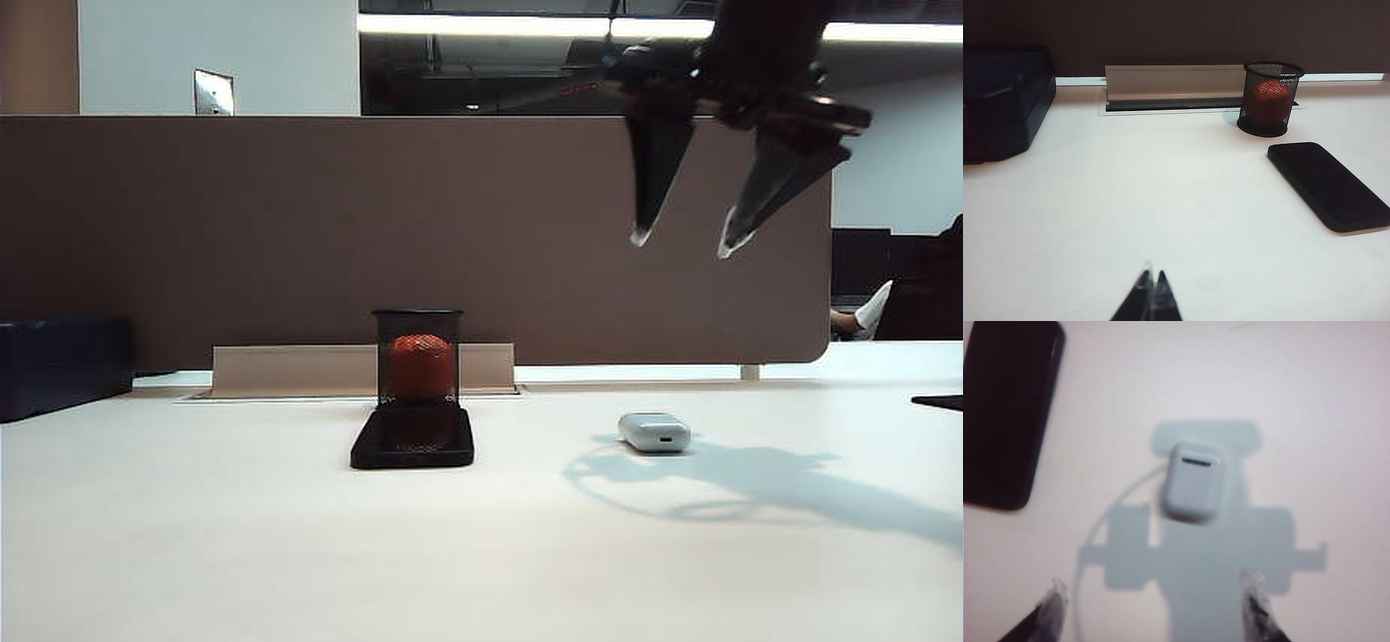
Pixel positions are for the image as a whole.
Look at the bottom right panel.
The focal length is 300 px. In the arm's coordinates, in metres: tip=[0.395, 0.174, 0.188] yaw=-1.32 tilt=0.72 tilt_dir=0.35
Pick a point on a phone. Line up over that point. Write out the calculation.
Phone: at (1009, 409)
Spot straight below the gripper: (1188, 558)
Error right in the picture: about -0.149 m
Error up in the picture: about 0.120 m
Picture right, in the arm's axes = (cos(yaw), sin(yaw)) = (cos(-1.32), sin(-1.32)) = (0.248, -0.969)
Picture up, in the arm's axes = (-sin(yaw), cos(yaw)) = (0.969, 0.248)
Move = error right * picture right + error up * picture up = -0.149 * (0.248, -0.969) + 0.120 * (0.969, 0.248) = (0.079, 0.174) m
Goal = tip + move = (0.395, 0.174) + (0.079, 0.174) = (0.474, 0.348) m
Distance to move = sqrt(0.079^2 + 0.174^2) = 0.191 m
Lined up to begin with (within 0.02 m)? 0.191 >= 0.02, so no
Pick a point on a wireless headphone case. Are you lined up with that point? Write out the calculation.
Wireless headphone case: at (1193, 482)
Spot straight below the gripper: (1188, 558)
Error right in the picture: about 0.006 m
Error up in the picture: about 0.056 m
Picture right, in the arm's axes = (cos(yaw), sin(yaw)) = (cos(-1.32), sin(-1.32)) = (0.248, -0.969)
Picture up, in the arm's axes = (-sin(yaw), cos(yaw)) = (0.969, 0.248)
Move = error right * picture right + error up * picture up = 0.006 * (0.248, -0.969) + 0.056 * (0.969, 0.248) = (0.056, 0.008) m
Goal = tip + move = (0.395, 0.174) + (0.056, 0.008) = (0.451, 0.182) m
Distance to move = sqrt(0.056^2 + 0.008^2) = 0.057 m
Lined up (within 0.02 m)? 0.057 >= 0.02, so no
